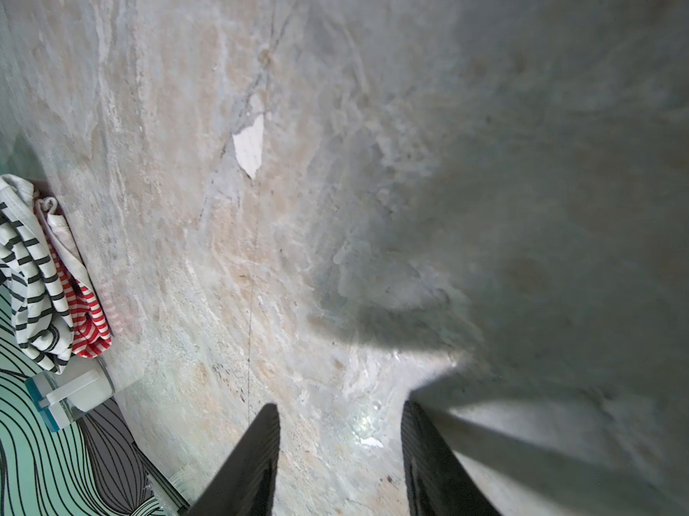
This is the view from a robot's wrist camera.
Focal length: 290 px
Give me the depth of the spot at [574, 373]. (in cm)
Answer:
6.3 centimeters
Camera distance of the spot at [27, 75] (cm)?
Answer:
20.6 centimeters
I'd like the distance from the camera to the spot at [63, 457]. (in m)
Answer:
0.497 meters
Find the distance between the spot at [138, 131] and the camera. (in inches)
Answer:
5.5 inches
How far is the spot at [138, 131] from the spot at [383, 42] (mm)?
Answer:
134 millimeters
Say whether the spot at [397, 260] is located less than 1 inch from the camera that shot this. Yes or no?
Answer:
no
